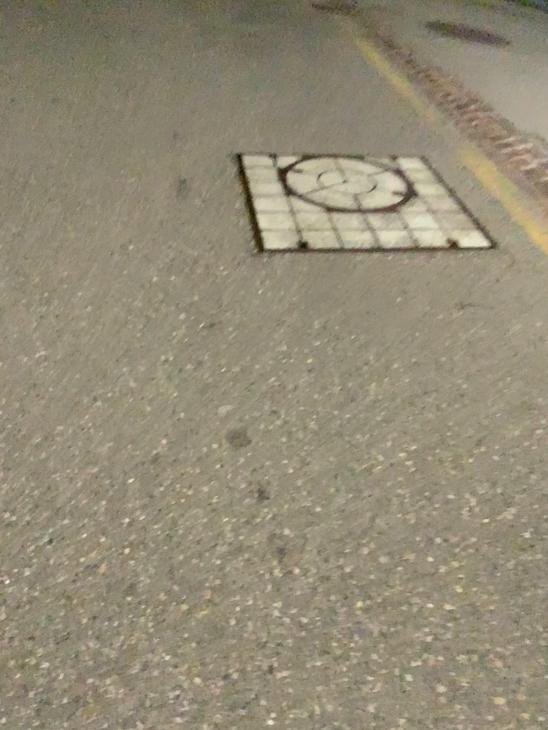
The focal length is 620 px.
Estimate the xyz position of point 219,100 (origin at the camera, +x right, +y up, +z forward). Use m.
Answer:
(-0.39, 1.89, 4.43)

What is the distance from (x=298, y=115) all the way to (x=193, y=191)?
1.53m

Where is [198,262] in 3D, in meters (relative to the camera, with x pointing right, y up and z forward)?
(-0.32, 0.44, 2.63)

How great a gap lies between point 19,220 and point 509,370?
216cm

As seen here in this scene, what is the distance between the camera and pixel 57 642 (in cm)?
135

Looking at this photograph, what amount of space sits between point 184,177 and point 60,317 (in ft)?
4.46

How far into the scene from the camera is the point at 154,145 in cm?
364

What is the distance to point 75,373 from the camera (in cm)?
203

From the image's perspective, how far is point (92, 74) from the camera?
478 cm

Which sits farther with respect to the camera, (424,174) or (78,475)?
(424,174)

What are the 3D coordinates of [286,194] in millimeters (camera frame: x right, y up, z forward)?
(65, 873, 3184)

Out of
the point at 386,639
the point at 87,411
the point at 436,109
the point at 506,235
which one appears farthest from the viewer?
the point at 436,109

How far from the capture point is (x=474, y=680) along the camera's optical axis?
54.0 inches

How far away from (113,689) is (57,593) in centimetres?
27

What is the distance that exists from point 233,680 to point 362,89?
465 centimetres

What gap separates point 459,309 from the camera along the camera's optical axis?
2.52 m

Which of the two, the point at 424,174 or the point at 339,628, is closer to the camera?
the point at 339,628

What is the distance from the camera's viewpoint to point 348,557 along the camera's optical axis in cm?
158

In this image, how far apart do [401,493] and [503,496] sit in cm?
29

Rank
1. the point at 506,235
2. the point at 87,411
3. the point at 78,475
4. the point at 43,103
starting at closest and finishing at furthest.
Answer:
1. the point at 78,475
2. the point at 87,411
3. the point at 506,235
4. the point at 43,103

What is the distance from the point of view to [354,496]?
174 centimetres

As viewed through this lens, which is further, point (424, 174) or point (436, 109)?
point (436, 109)

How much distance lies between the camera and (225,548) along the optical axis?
1.57 m
